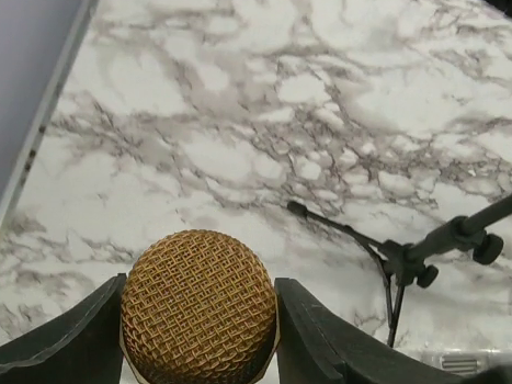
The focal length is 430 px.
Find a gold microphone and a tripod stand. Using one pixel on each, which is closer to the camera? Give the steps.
Gold microphone: pixel (198, 325), depth ≈ 11.6 cm
Tripod stand: pixel (401, 261), depth ≈ 35.7 cm
Depths: 11.6 < 35.7
Closer: gold microphone
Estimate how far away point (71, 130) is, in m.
0.473
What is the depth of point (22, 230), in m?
0.443
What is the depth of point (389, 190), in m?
0.449
